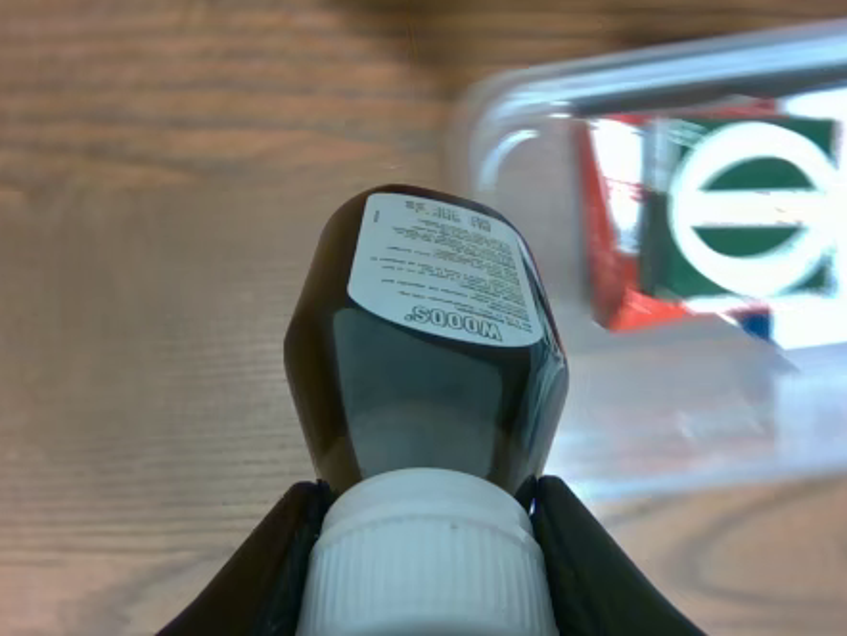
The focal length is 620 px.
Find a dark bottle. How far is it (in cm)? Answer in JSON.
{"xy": [426, 351], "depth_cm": 9.8}
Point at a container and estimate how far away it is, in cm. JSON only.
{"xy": [702, 408], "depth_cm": 29.6}
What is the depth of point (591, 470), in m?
0.302
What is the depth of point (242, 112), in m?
0.261
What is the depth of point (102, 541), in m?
0.307
